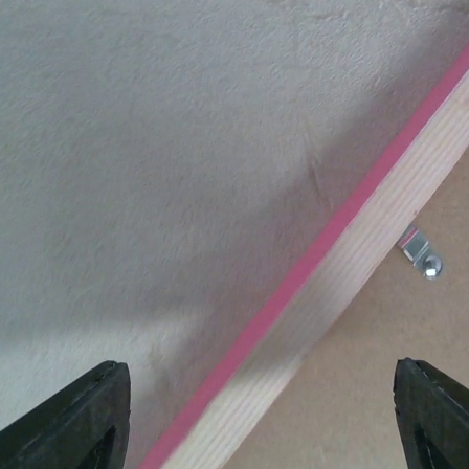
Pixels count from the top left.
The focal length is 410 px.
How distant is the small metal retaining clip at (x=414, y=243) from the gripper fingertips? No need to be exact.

3 inches

